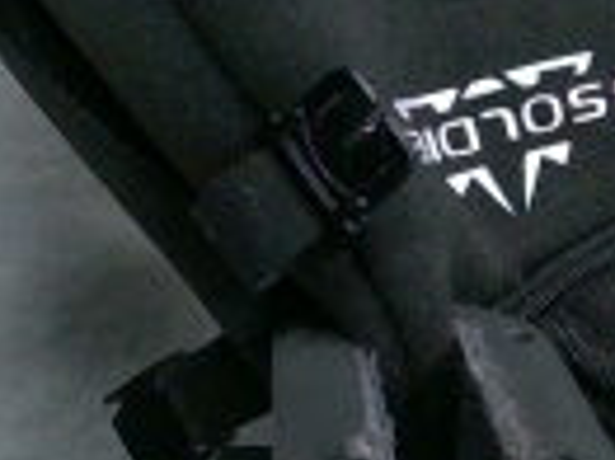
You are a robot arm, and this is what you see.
pixel 589,265 depth estimate ... 105mm
depth of pixel 30,143 ... 210mm
range to pixel 410,354 ... 95mm
true distance pixel 410,354 to pixel 30,143 ... 136mm
sensor-to-pixel 63,49 distance ... 99mm
